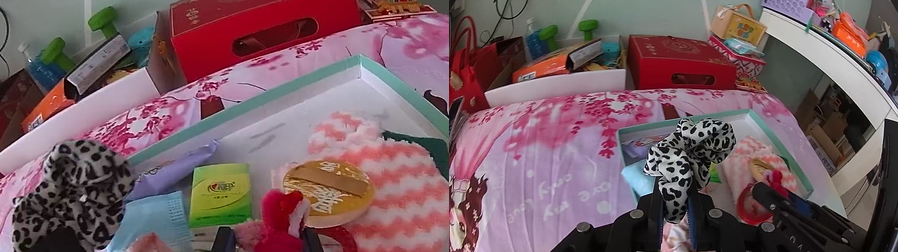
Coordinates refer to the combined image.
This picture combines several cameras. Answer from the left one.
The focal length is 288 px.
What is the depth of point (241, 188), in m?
0.223
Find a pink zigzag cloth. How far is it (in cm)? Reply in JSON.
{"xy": [407, 204], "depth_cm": 16.0}
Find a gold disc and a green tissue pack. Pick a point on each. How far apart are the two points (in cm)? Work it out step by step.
Gold disc: pixel (329, 189), depth ≈ 15.3 cm
Green tissue pack: pixel (219, 192), depth ≈ 22.0 cm
Offset across the image ≈ 7.0 cm
Depth offset = 22.0 - 15.3 = 6.7 cm
Distance = sqrt(offset across the image^2 + depth offset^2) = sqrt(7.0^2 + 6.7^2) = 9.7 cm
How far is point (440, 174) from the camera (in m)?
0.170
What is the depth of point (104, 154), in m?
0.118
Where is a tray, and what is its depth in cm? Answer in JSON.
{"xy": [417, 99], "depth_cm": 23.9}
